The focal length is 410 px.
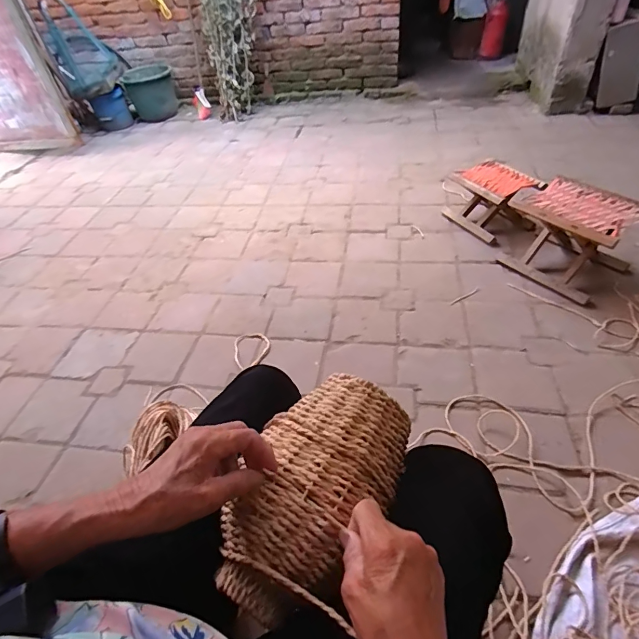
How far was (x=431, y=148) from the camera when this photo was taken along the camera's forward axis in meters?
2.227

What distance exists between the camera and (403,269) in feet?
4.874

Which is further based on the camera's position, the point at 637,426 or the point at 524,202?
the point at 524,202

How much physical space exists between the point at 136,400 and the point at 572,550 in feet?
3.536

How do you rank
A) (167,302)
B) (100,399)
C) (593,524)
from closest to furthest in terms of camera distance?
(593,524)
(100,399)
(167,302)

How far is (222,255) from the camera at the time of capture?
165.0cm

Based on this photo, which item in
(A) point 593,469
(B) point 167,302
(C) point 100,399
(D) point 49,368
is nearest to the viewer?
(A) point 593,469

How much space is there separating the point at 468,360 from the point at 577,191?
2.300ft

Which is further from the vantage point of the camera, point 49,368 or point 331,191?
point 331,191

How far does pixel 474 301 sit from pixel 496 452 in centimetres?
54.5

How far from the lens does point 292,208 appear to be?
1864 mm

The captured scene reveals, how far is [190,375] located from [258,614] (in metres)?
0.876

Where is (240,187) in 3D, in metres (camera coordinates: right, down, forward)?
(-0.399, -0.670, 2.076)

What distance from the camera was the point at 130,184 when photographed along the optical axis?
2.250 meters

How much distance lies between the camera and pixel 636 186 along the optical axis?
1.828m

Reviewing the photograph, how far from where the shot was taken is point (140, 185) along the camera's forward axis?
7.313 feet

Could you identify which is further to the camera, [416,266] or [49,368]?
[416,266]

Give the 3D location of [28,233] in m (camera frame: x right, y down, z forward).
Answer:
(-1.379, -0.408, 1.944)

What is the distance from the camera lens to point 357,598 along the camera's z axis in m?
0.295

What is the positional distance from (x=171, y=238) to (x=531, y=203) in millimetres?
1401

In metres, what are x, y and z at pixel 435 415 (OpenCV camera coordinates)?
(0.289, 0.238, 1.020)

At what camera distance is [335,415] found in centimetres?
43.8

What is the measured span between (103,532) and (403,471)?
0.974 feet
